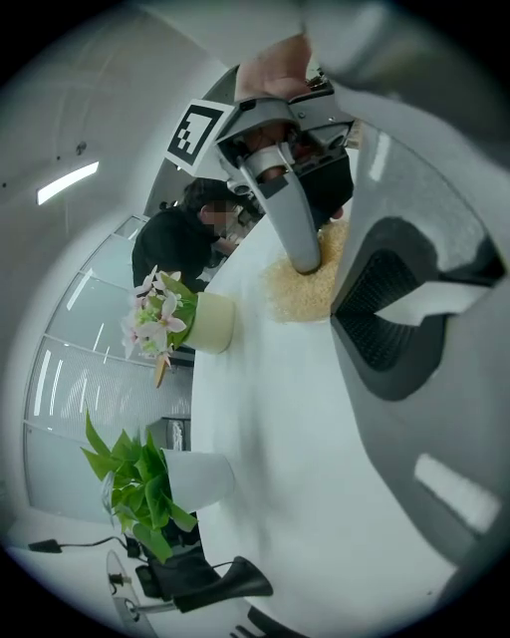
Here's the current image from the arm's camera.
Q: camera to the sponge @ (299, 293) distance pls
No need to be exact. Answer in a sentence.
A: The distance between the lens and the sponge @ (299, 293) is 5 inches.
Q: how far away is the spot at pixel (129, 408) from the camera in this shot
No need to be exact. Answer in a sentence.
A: The camera's distance to the spot at pixel (129, 408) comes out to 52 inches.
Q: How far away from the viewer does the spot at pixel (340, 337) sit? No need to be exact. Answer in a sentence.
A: As far as I can tell, the spot at pixel (340, 337) is 4 inches from the camera.
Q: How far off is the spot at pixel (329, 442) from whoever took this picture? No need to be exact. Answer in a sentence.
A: Looking through the camera, the spot at pixel (329, 442) is about 4 inches away.
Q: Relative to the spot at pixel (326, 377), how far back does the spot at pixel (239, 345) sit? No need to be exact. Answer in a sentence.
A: The front-to-back separation from the spot at pixel (326, 377) back to the spot at pixel (239, 345) is 5 inches.
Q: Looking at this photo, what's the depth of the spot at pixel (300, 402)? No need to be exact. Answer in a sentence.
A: In camera coordinates, the spot at pixel (300, 402) has a depth of 5 inches.
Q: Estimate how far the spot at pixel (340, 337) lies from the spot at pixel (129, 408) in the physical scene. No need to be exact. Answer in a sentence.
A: The straight-line distance between the spot at pixel (129, 408) and the spot at pixel (340, 337) is 90 inches.
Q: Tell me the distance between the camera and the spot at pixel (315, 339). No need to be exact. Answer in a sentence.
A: The camera is separated from the spot at pixel (315, 339) by 6 inches.
